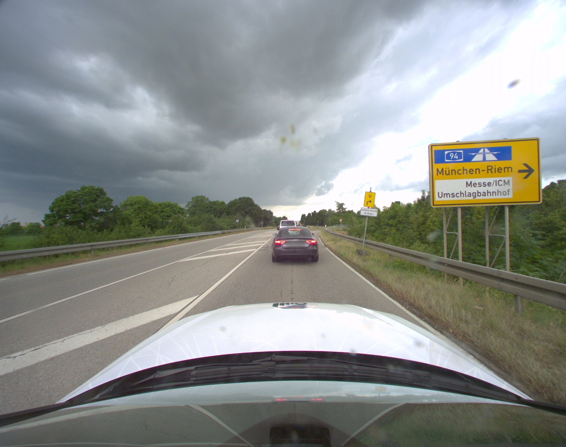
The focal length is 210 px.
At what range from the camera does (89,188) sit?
35986 mm

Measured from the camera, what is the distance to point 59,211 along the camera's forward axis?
32274 millimetres

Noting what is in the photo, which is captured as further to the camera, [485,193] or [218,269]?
[218,269]

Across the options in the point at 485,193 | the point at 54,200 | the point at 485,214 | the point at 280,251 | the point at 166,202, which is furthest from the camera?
the point at 166,202

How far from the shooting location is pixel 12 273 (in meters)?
6.76

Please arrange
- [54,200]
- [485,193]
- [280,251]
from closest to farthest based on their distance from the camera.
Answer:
[485,193] < [280,251] < [54,200]

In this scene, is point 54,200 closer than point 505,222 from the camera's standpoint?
No

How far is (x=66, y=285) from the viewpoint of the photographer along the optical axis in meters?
5.51

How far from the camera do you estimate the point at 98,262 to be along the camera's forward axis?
8.86 m

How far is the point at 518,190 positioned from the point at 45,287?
1168cm

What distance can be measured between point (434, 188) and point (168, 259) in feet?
32.9

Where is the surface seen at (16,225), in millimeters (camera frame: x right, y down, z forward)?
(-12865, 155, 10080)

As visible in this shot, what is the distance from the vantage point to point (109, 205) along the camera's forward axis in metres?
36.2

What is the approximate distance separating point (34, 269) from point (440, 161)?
12946mm

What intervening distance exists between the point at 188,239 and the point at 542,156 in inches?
862

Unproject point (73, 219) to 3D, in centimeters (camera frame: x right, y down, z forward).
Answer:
(-3236, -45, 3206)

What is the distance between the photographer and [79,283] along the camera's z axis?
5.62m

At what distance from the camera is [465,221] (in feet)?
22.6

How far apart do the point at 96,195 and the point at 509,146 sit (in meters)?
48.9

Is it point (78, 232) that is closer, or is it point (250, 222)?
point (78, 232)

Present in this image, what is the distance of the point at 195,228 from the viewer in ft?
86.6

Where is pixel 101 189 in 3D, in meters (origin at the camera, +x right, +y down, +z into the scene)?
(-32.53, -5.60, 37.17)

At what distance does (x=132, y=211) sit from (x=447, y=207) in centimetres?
5372
